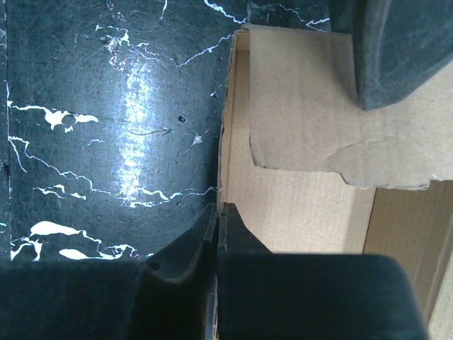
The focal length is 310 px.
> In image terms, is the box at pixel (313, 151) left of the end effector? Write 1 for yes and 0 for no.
0
